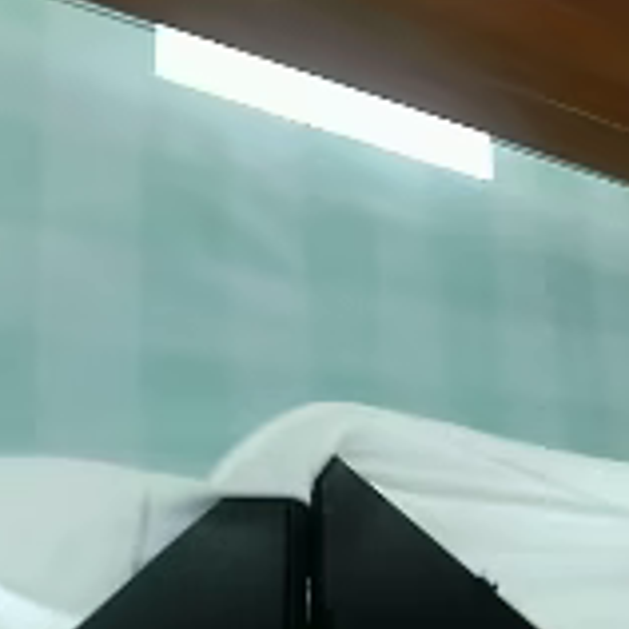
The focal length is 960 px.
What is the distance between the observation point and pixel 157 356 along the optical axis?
36.2cm

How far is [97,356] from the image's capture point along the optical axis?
348mm

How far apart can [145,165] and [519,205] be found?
0.211 meters

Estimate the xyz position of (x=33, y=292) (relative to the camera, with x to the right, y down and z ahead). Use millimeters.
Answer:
(-99, -8, 340)

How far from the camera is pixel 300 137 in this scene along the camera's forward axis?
16.74 inches

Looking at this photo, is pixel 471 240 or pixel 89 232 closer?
pixel 89 232

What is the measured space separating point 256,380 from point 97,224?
8.7 centimetres

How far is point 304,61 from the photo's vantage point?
436 millimetres

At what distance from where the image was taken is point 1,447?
0.320 meters

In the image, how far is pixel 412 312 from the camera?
44.0cm

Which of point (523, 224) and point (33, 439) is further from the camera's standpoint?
point (523, 224)

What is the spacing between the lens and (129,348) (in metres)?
0.356

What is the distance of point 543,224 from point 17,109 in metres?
0.279

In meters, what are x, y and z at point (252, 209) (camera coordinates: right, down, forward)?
(-0.026, -0.044, 0.401)

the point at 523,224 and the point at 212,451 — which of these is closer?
the point at 212,451

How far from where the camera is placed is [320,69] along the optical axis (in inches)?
17.39

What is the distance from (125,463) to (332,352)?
0.106 meters

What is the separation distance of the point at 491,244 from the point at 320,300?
0.115 metres

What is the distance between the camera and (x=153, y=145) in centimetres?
38.1

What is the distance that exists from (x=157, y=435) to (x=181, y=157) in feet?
0.372

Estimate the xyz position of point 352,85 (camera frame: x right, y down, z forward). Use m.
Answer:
(0.018, -0.108, 0.453)
